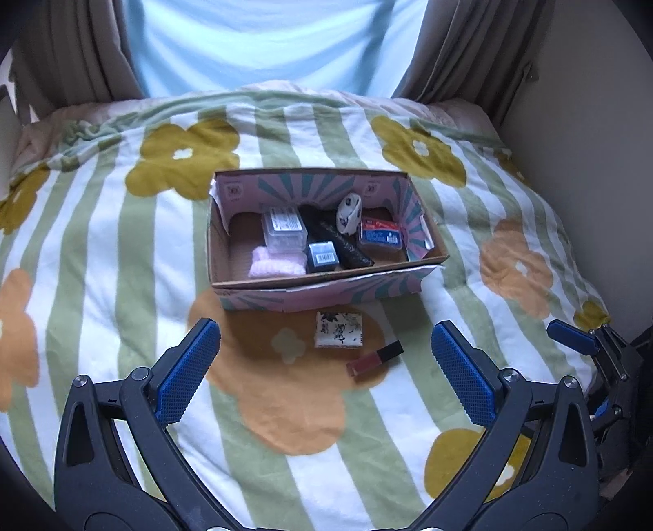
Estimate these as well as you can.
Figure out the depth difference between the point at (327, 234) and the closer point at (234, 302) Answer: Close to 4.0 inches.
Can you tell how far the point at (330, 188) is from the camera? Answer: Depth: 16.4 inches.
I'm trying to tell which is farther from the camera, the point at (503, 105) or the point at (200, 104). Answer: The point at (503, 105) sits farther back.
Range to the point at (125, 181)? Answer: The point at (125, 181) sits about 15.6 inches away.
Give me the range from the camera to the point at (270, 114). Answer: Depth: 21.8 inches.
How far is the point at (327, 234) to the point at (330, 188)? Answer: Somewhere around 3.1 inches.
